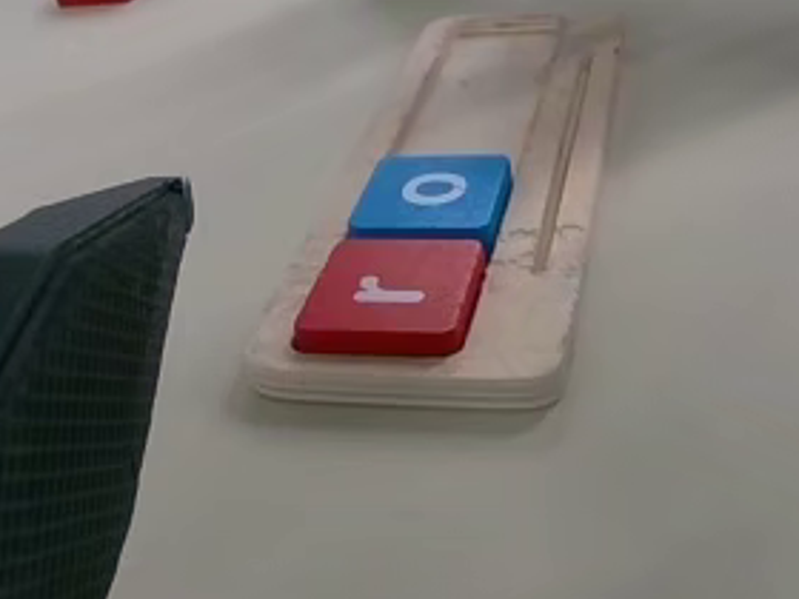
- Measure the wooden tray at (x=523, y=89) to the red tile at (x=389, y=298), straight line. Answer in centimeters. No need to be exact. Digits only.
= 10
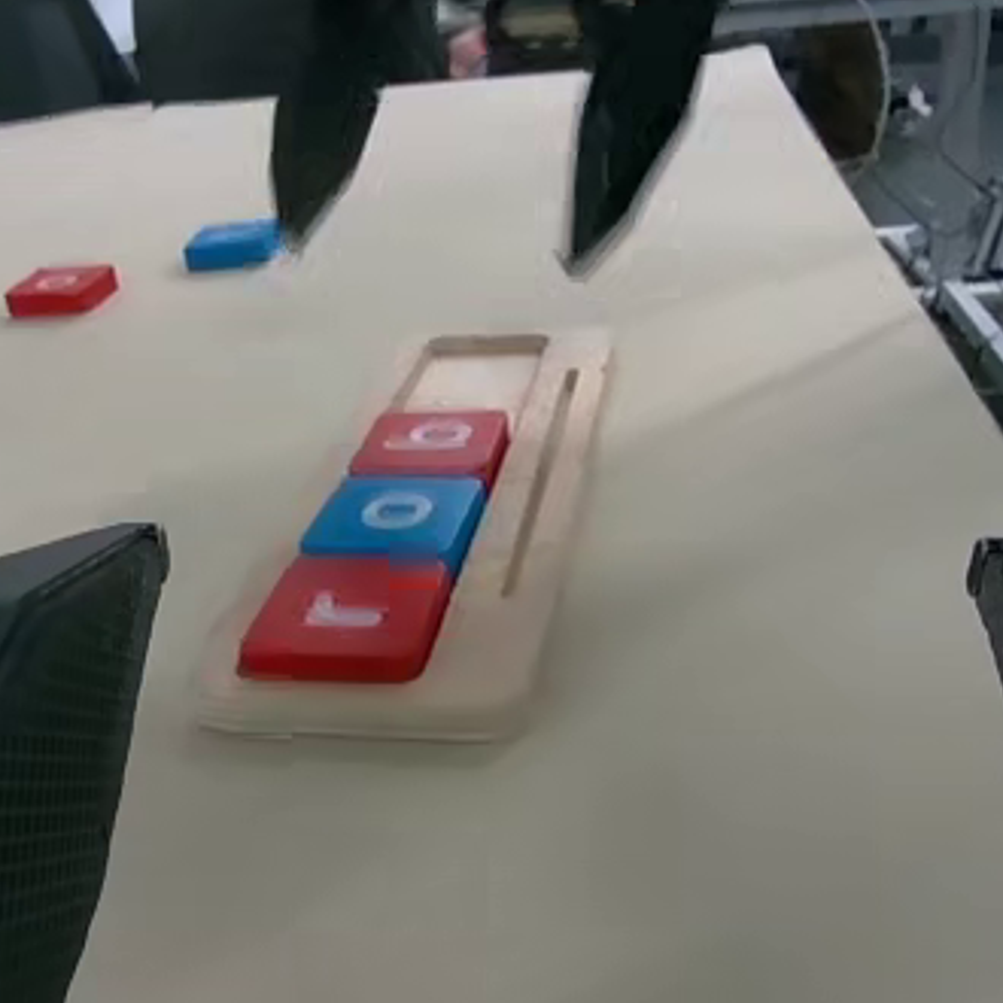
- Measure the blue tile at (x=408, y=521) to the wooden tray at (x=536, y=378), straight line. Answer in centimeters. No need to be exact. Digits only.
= 8
